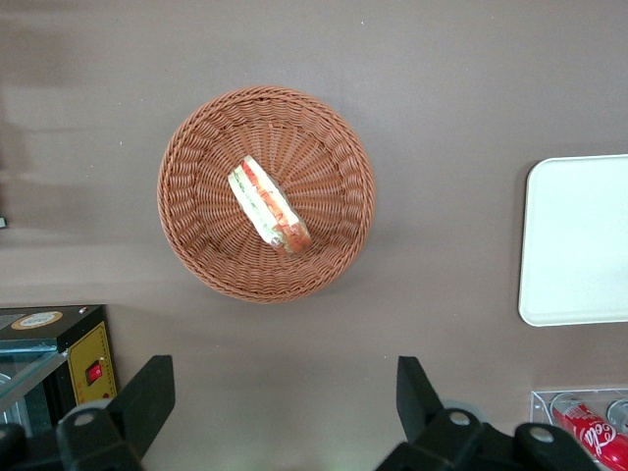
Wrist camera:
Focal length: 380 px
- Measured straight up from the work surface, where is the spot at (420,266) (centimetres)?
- 0.0 centimetres.
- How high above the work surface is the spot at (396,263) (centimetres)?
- 0.0 centimetres.
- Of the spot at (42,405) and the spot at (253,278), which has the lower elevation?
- The spot at (253,278).
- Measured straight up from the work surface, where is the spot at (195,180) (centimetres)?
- 2.1 centimetres.
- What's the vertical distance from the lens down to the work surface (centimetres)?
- 57.2 centimetres.
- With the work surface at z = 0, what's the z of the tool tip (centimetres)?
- 42.4 centimetres.
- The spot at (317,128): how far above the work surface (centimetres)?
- 2.4 centimetres.
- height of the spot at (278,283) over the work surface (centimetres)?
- 3.6 centimetres.
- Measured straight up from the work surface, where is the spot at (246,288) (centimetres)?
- 4.8 centimetres.
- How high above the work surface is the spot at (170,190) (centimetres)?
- 5.2 centimetres.
